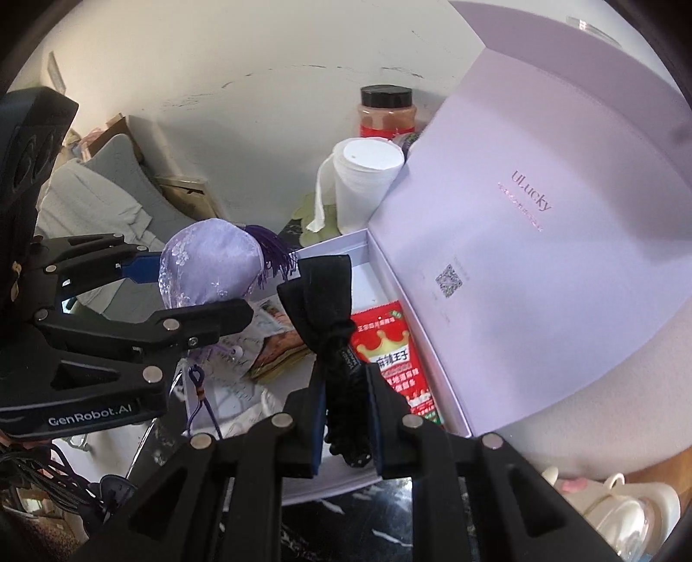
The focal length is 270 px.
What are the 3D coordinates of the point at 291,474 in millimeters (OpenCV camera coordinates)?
(-15, 54, 63)

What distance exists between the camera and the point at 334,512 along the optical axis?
20.4 cm

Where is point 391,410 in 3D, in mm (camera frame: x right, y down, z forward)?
(16, 41, 84)

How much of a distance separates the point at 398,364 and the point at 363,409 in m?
0.153

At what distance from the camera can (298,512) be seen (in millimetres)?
204

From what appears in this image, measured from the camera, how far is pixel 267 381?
250mm

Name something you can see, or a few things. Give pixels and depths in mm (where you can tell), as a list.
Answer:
- lid (540, 259)
- black fabric bow (325, 294)
- pouch (207, 263)
- packet (393, 359): 251 mm
- roll (366, 182)

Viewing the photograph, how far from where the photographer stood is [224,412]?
234 mm

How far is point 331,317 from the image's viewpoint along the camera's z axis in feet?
0.380

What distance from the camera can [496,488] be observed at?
0.138 ft

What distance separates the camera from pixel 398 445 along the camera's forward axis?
69 mm

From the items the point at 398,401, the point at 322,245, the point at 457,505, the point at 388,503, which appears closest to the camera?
the point at 457,505

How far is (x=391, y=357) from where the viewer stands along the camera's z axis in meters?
0.252

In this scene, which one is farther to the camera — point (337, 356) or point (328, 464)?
point (328, 464)

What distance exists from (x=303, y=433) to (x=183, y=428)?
317mm

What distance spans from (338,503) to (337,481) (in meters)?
0.054

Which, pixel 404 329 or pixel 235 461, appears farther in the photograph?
pixel 404 329

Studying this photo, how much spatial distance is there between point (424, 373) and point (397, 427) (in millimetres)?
188
